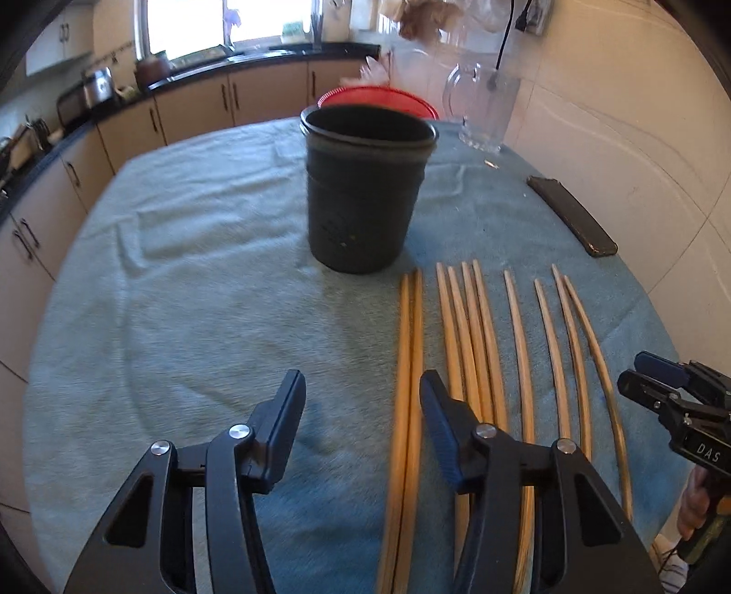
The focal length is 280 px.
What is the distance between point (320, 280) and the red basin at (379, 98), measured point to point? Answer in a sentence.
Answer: That's roughly 82.7 cm.
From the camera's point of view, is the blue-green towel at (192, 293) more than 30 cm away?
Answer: No.
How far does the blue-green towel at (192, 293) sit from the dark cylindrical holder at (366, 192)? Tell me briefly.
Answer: Around 13.3 cm.
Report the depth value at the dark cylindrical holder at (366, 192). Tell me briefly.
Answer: Looks like 13.5 cm.
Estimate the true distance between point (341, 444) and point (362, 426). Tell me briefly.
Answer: Roughly 1.4 cm in a straight line.
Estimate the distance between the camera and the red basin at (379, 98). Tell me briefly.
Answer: 71.2 cm.
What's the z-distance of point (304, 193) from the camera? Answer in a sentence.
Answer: It's roughly 24.3 cm from the lens.
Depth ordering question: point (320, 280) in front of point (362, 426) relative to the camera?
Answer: No.
